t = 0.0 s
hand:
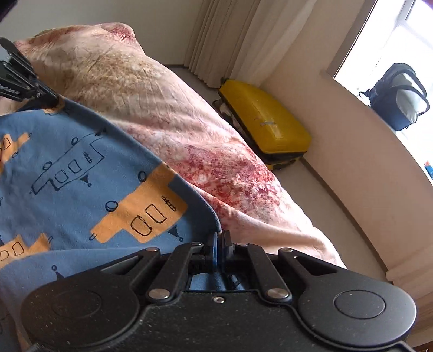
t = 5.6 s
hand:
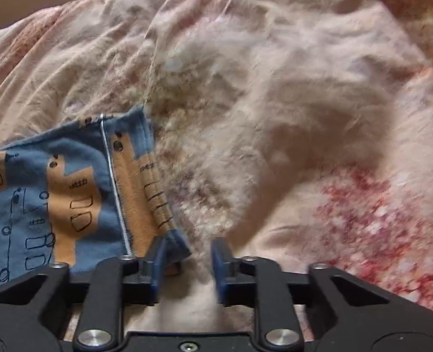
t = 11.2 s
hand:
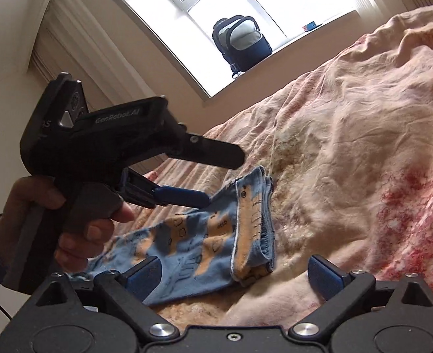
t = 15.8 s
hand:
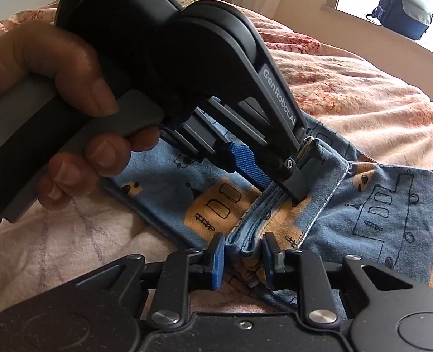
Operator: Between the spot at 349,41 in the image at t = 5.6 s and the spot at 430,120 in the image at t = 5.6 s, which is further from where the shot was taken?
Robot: spot at 349,41 in the image at t = 5.6 s
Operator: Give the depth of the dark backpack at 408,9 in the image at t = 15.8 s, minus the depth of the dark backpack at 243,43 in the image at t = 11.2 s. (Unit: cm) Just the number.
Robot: -52.5
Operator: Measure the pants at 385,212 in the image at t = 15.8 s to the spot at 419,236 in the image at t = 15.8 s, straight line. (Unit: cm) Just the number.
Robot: 3.4
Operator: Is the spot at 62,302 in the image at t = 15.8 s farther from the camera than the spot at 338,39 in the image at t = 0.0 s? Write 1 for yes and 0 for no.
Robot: 0
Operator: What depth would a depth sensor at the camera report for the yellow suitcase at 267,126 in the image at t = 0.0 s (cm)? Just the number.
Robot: 103.4
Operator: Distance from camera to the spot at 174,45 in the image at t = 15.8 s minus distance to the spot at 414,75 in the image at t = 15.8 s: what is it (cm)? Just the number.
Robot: -103.1
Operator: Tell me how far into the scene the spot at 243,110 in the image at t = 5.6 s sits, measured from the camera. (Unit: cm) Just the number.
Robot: 21.8
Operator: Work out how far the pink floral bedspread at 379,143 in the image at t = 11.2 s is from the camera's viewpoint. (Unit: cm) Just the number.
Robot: 15.2
